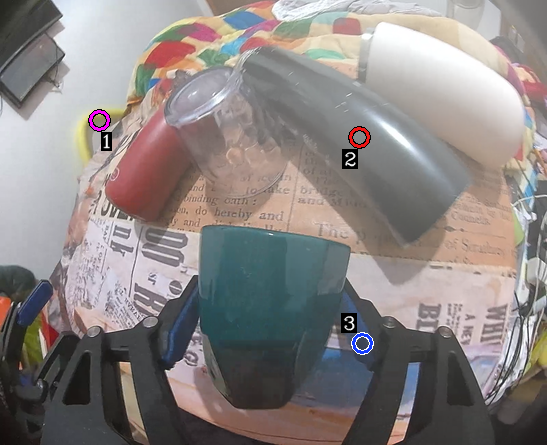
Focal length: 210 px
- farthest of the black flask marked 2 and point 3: the black flask marked 2
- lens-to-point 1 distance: 34.9 inches
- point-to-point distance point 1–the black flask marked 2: 58.8 inches
